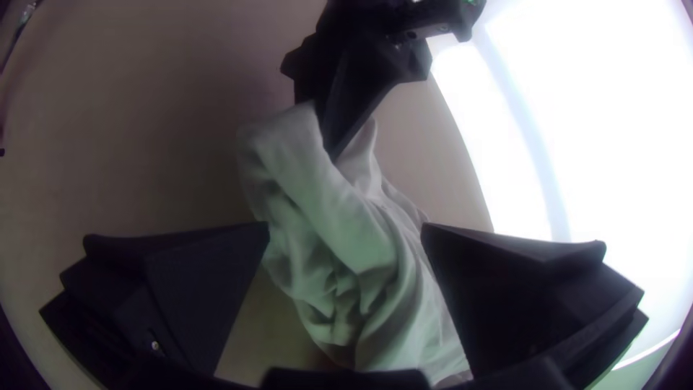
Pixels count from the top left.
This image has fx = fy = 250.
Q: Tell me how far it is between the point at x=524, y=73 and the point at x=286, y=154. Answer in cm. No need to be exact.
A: approx. 67 centimetres
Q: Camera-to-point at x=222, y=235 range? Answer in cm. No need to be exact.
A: approx. 7 centimetres
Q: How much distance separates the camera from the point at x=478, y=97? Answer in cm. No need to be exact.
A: approx. 60 centimetres
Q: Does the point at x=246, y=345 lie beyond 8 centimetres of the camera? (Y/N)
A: Y
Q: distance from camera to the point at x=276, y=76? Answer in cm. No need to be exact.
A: approx. 23 centimetres
